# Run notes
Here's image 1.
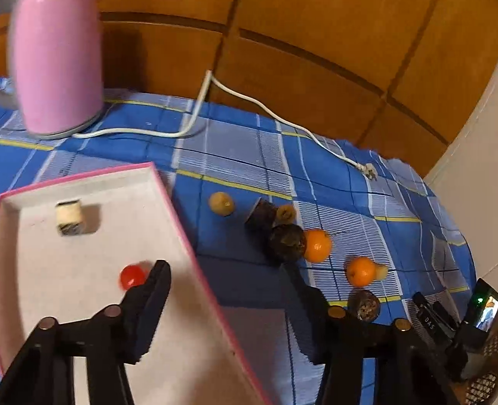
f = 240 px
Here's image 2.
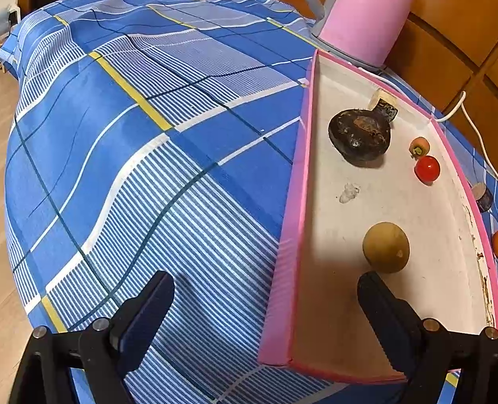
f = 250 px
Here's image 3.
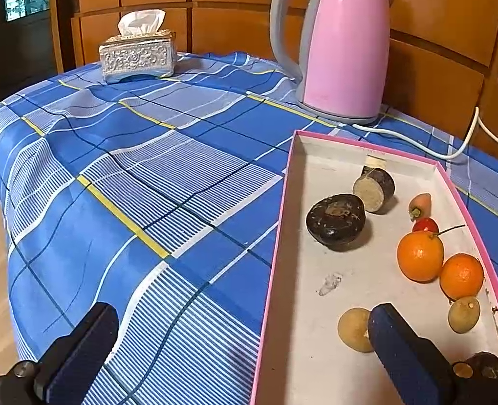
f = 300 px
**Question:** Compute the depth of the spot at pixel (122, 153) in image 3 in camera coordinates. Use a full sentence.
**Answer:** The spot at pixel (122, 153) in image 3 appears at a camera distance of 33.6 cm.

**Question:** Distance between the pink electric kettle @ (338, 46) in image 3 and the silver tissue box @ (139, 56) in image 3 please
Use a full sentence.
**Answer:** The direct distance between the pink electric kettle @ (338, 46) in image 3 and the silver tissue box @ (139, 56) in image 3 works out to 42.4 cm.

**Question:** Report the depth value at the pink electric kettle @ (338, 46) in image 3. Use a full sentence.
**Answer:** The distance between the camera and the pink electric kettle @ (338, 46) in image 3 comes out to 37.4 cm.

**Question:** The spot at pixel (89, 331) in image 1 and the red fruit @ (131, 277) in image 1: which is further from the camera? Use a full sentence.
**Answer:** Comparing the red fruit @ (131, 277) in image 1 and the spot at pixel (89, 331) in image 1, the more distant object is the red fruit @ (131, 277) in image 1.

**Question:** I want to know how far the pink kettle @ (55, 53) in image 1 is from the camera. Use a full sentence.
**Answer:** The distance from the camera to the pink kettle @ (55, 53) in image 1 is 16.8 cm.

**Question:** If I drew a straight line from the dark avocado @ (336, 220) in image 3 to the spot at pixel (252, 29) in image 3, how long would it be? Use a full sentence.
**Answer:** The distance of the dark avocado @ (336, 220) in image 3 from the spot at pixel (252, 29) in image 3 is about 63.2 cm.

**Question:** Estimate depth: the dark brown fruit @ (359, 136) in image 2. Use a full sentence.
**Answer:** The scene depth at the dark brown fruit @ (359, 136) in image 2 is 15.6 cm.

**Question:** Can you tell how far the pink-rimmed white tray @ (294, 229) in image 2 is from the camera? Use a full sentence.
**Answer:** From where the picture was taken, the pink-rimmed white tray @ (294, 229) in image 2 is about 9.9 cm away.

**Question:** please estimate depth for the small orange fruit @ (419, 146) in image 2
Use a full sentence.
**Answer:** In camera coordinates, the small orange fruit @ (419, 146) in image 2 has a depth of 20.5 cm.

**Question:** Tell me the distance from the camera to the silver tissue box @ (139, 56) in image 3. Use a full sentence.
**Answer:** Seen from the camera, the silver tissue box @ (139, 56) in image 3 lies at a depth of 56.9 cm.

